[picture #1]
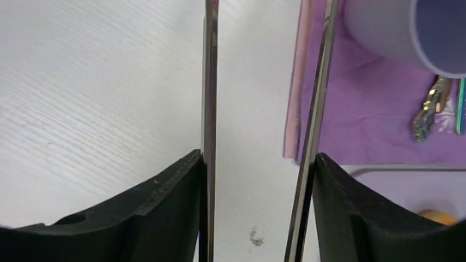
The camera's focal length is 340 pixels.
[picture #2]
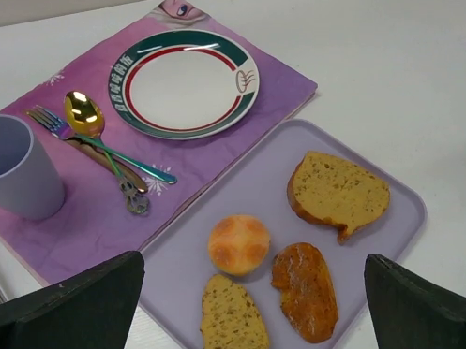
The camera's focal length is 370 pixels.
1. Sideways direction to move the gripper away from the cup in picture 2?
right
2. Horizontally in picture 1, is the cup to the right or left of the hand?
right
